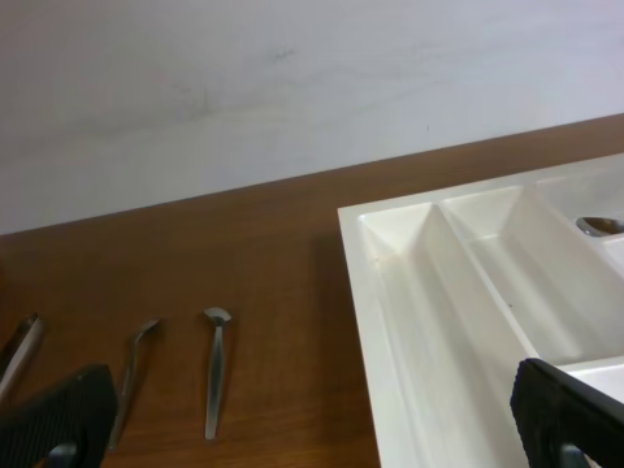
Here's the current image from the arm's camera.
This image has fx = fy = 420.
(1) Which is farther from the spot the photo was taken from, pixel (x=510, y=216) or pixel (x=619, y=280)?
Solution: Pixel (x=510, y=216), by depth.
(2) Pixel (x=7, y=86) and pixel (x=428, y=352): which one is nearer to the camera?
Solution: Pixel (x=428, y=352) is closer to the camera.
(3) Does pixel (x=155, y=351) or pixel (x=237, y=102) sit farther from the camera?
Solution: That would be pixel (x=237, y=102).
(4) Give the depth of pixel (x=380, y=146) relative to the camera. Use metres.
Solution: Maybe 0.606 meters.
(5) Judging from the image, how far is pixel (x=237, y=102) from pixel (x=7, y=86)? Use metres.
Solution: 0.306 meters or so.
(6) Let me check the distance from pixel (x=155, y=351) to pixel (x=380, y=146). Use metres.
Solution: 0.405 meters or so.
